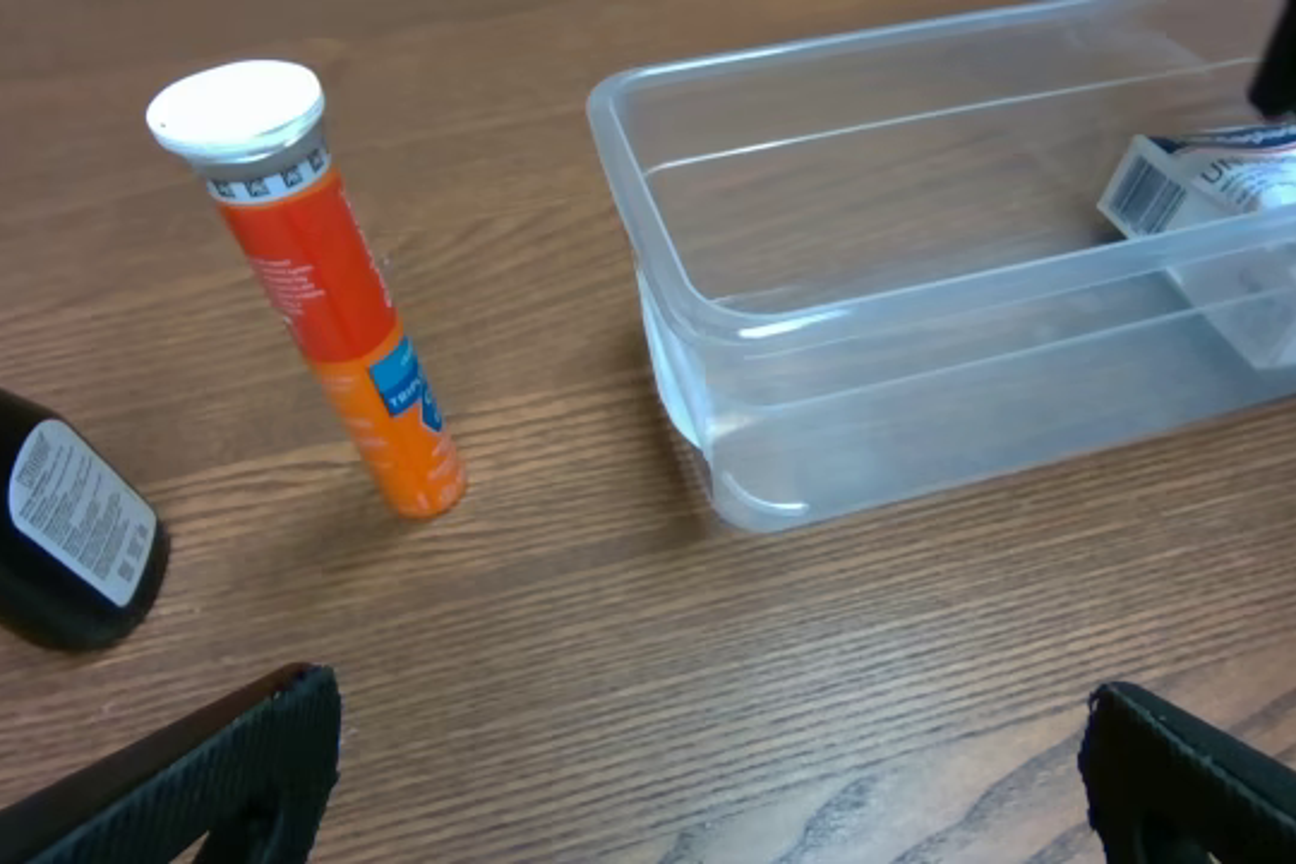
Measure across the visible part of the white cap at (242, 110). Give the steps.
Actual span ~ 3.3 cm
Endpoints: (153, 133), (320, 91)
Span in pixels = sqrt((320 - 153)**2 + (133 - 91)**2) = 172 px
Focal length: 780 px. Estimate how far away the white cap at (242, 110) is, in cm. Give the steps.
Depth = focal length * actual span / span in pixels = 780 * 3.3 / 172 = 15.0 cm
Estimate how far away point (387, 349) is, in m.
0.209
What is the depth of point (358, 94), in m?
0.457
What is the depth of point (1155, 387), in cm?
24.3
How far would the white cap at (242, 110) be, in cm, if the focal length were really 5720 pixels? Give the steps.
Depth = focal length * actual span / span in pixels = 5720 * 3.3 / 172 = 109.7 cm
